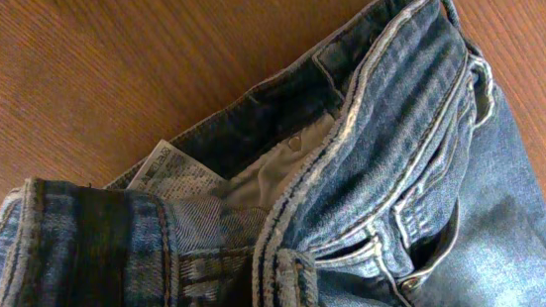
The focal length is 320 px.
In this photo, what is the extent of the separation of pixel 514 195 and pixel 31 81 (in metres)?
0.345

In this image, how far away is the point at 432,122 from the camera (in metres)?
0.181

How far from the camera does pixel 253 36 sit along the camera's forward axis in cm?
19.2

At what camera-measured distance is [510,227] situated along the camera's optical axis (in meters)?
0.261

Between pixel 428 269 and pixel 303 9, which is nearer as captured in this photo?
pixel 303 9

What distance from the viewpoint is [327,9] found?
0.201 metres

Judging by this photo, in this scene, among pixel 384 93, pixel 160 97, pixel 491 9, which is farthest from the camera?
pixel 491 9

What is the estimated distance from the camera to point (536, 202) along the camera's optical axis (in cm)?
26.9

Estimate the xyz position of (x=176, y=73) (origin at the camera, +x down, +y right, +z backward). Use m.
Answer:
(-0.045, -0.055, -0.185)

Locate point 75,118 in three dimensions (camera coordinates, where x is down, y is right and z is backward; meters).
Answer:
(-0.019, -0.108, -0.175)

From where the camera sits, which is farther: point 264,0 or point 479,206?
point 479,206

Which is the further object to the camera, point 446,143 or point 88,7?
point 446,143

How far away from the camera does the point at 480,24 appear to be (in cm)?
23.1

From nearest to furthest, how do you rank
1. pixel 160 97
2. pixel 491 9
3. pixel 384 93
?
pixel 384 93 < pixel 160 97 < pixel 491 9

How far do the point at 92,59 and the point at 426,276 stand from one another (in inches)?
10.55

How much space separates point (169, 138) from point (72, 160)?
54 mm

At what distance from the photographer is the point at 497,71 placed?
0.242 meters

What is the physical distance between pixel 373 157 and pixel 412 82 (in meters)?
0.049

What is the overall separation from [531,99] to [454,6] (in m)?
0.108

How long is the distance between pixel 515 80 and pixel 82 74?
30.1cm

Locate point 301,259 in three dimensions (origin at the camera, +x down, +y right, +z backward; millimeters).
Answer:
(29, 8, -86)

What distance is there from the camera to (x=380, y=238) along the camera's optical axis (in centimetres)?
19.3

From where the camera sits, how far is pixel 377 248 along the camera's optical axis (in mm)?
197
